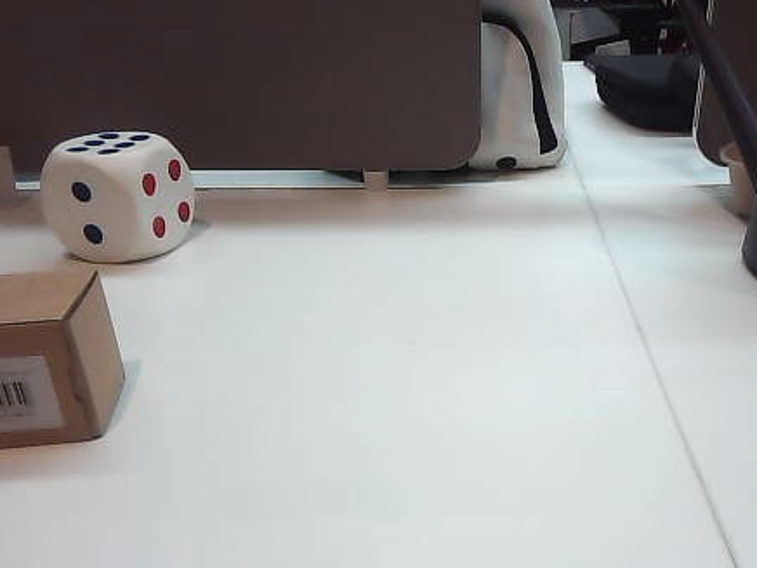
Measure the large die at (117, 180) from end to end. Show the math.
Actual size ≈ 10.3 cm
Edges: (117, 132), (117, 261)
Apparent size = 261 - 132 = 129 px
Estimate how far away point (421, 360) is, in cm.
47.3
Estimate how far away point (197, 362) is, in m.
0.472
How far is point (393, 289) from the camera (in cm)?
56.3
